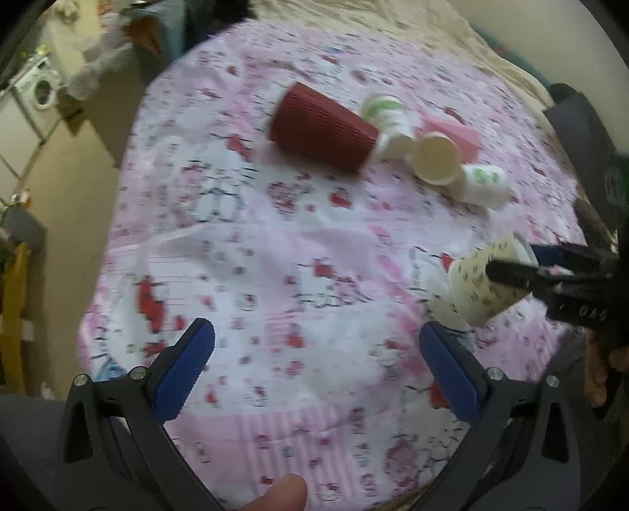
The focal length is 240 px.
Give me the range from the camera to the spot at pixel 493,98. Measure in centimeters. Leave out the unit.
50.7
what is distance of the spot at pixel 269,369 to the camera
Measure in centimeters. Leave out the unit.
17.4
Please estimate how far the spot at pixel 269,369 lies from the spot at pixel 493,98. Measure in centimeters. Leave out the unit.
92.2
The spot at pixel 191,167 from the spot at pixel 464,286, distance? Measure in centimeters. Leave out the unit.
30.6
